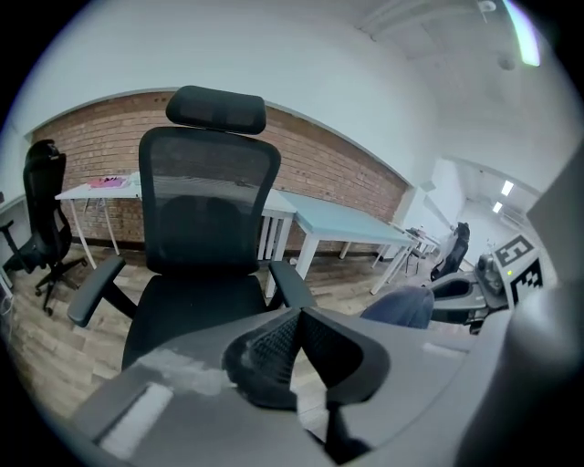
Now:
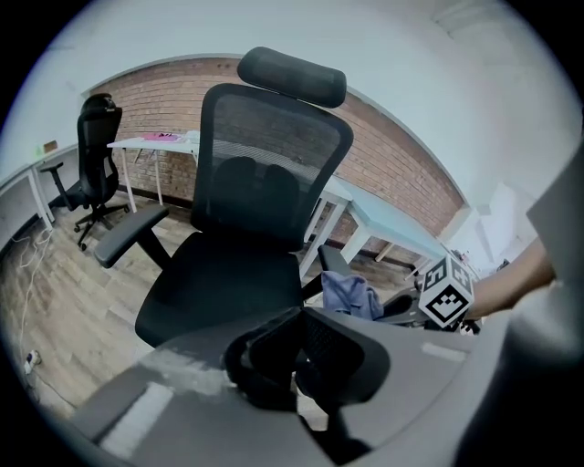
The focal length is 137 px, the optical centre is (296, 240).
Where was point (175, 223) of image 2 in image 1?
[135, 269]
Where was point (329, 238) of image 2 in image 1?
[287, 249]
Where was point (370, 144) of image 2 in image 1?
[308, 155]
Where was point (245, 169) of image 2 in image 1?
[187, 206]
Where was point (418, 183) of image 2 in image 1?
[360, 180]
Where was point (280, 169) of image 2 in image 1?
[219, 200]
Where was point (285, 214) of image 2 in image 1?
[233, 241]
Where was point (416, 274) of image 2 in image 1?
[381, 259]
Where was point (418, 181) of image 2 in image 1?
[359, 177]
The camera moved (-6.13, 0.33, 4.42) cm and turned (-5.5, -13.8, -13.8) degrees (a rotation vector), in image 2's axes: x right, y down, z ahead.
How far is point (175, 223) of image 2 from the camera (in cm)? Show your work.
Same point in image 1: (135, 269)
Lens distortion: too large to triangulate
Depth by eye: about 103.8 cm
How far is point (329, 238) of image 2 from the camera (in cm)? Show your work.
Same point in image 1: (287, 249)
Lens distortion: small
Without the rotation = (287, 249) rotated by (5.5, 13.8, 13.8) degrees = (320, 238)
Parallax in x = 320 - 329 = -9 px, too small to triangulate
Depth by eye: about 155.2 cm
